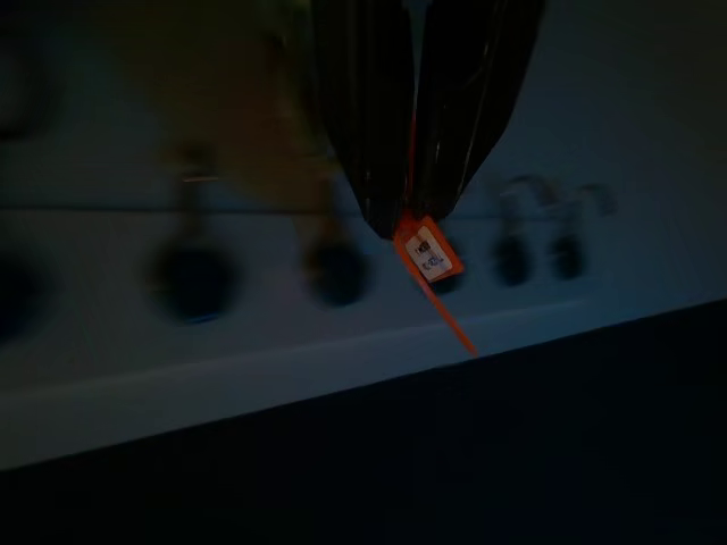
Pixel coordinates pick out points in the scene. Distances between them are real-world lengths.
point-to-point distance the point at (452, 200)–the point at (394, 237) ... 0.019 metres
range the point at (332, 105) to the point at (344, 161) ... 0.012 metres
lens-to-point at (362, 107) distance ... 0.072 metres
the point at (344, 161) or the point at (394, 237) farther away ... the point at (394, 237)
